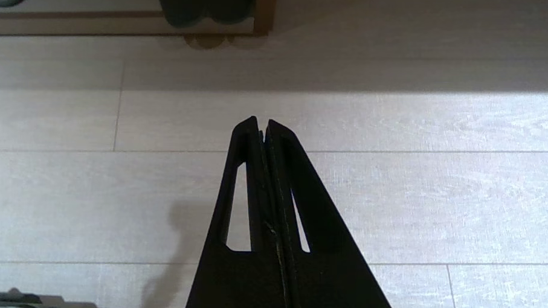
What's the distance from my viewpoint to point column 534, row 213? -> 0.733 metres.
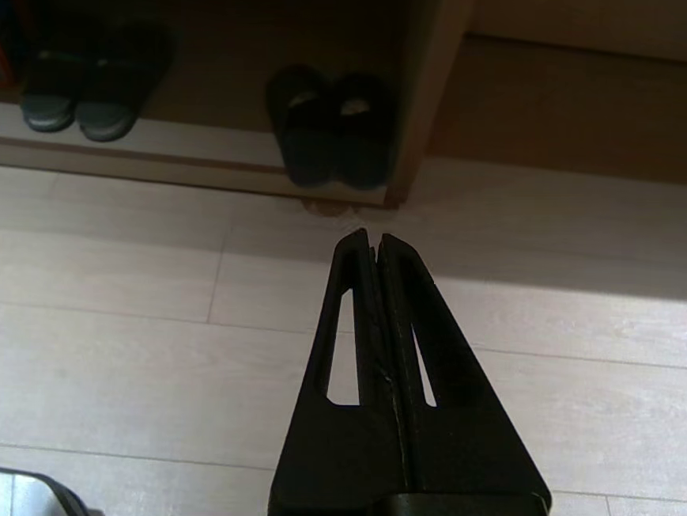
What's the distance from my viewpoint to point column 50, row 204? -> 0.825 metres.
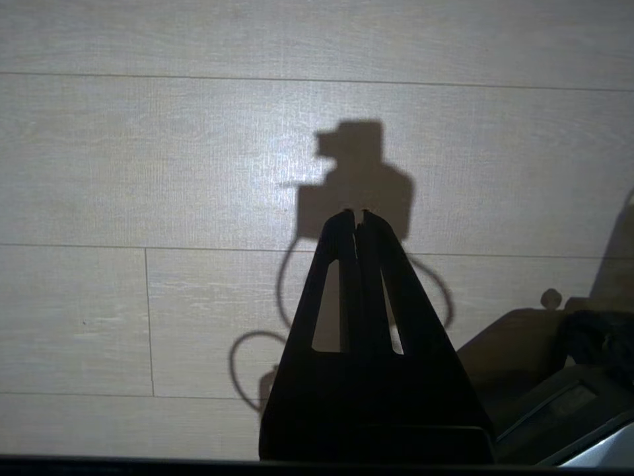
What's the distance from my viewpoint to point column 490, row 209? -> 0.510 metres.
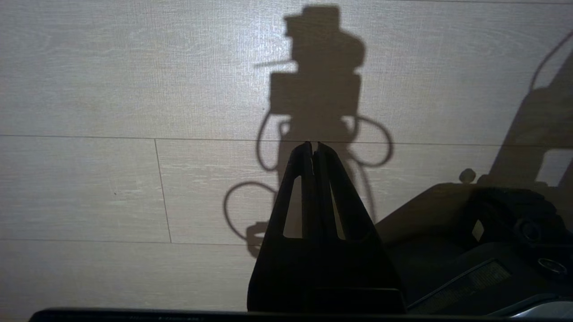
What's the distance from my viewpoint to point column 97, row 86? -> 0.417 metres.
